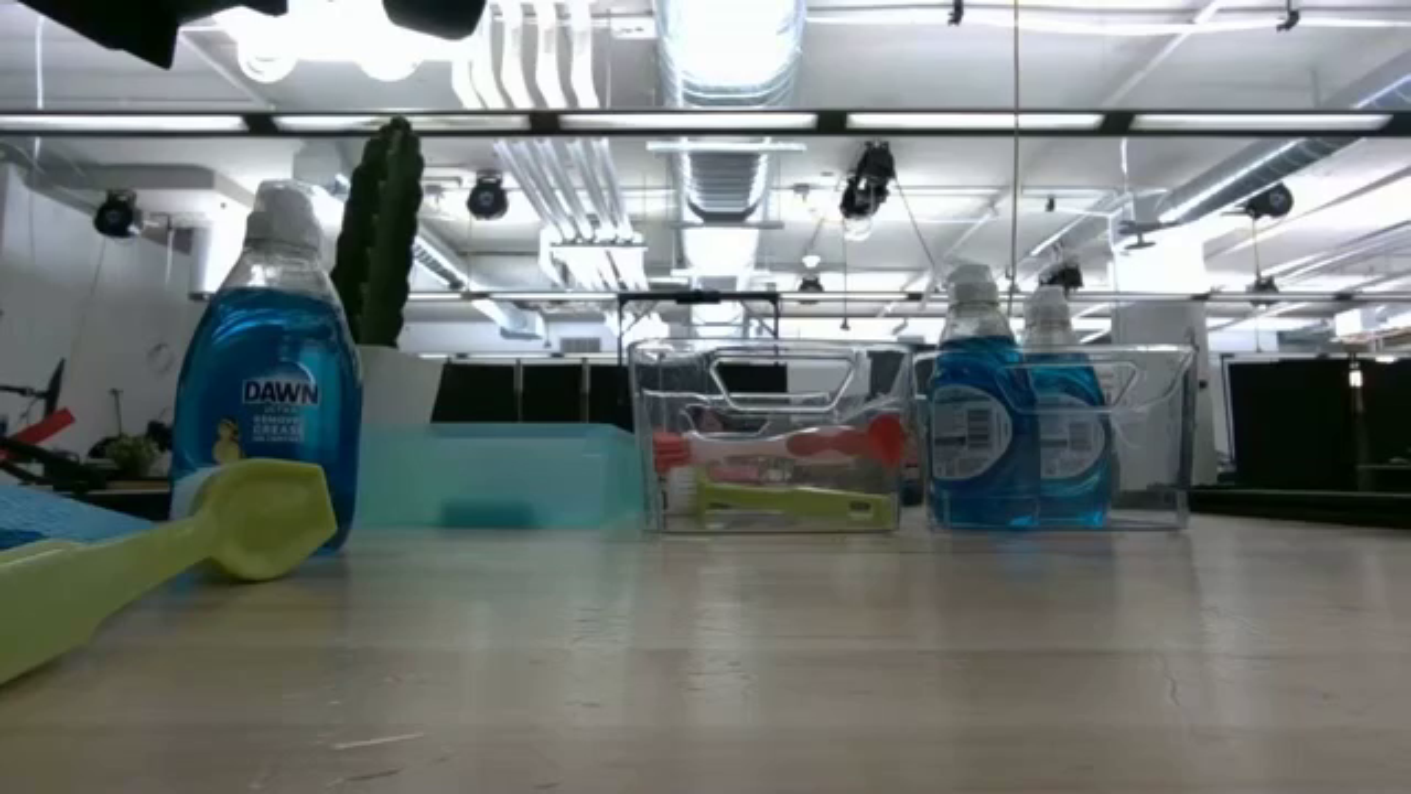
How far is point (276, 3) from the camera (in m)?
0.340
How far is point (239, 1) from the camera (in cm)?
33.2
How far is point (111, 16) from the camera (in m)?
0.338
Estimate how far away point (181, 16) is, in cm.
35.0
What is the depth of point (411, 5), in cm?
34.6
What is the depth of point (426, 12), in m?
0.346
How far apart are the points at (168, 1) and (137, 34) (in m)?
0.031
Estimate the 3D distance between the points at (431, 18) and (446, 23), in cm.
0.8
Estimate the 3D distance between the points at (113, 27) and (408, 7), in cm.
13.7
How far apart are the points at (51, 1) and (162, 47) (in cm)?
5.1
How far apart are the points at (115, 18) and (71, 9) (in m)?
0.041
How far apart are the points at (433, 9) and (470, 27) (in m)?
0.022
